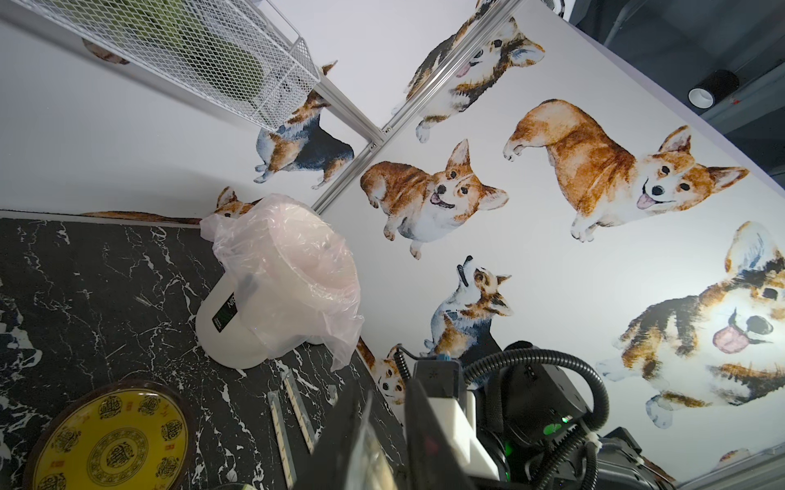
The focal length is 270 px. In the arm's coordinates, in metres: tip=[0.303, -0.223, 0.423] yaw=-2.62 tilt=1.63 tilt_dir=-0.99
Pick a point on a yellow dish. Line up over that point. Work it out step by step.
Yellow dish: pixel (115, 440)
Where the gripper would land: below the picture
Offset right in the picture ≈ -0.043 m
Offset up in the picture ≈ 0.148 m
Picture right, in the arm's axes = (cos(yaw), sin(yaw)) = (cos(-2.62), sin(-2.62)) = (-0.867, -0.498)
Picture up, in the arm's axes = (-sin(yaw), cos(yaw)) = (0.498, -0.867)
Move = offset right · picture right + offset up · picture up = -0.043 · (-0.867, -0.498) + 0.148 · (0.498, -0.867) = (0.111, -0.107) m
Target = tip + move = (0.303, -0.223) + (0.111, -0.107) = (0.414, -0.330) m
Length of the move = √(0.111² + (-0.107)²) = 0.154 m
Lined up to begin with (within 0.02 m)? 0.154 ≥ 0.02, so no
